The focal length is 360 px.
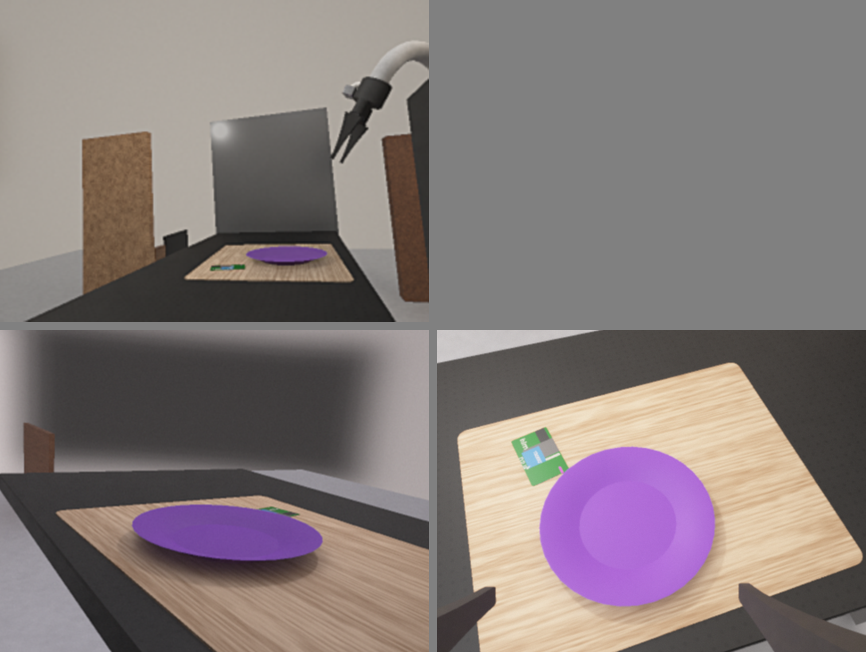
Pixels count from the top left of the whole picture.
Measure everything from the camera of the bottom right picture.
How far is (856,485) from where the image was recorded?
0.47 metres

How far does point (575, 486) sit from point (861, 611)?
1002 mm

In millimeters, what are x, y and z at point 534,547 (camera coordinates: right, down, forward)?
(-140, 69, 429)

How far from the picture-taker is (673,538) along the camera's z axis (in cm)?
43.1

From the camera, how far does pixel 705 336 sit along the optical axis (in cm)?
62.1

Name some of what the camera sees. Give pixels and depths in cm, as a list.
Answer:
- plate (627, 526): 43.9 cm
- card (540, 456): 49.5 cm

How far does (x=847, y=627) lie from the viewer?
3.612ft

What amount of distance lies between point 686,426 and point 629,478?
120 mm

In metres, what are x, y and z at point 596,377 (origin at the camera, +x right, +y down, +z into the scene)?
(-0.088, -0.179, 0.574)

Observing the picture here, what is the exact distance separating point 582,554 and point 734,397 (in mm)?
325

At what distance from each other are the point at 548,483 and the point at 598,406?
0.480 ft

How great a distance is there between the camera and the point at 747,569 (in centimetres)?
41.6

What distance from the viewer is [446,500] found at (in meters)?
0.47

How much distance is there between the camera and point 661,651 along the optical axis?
374mm

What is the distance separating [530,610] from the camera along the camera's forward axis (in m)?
0.39
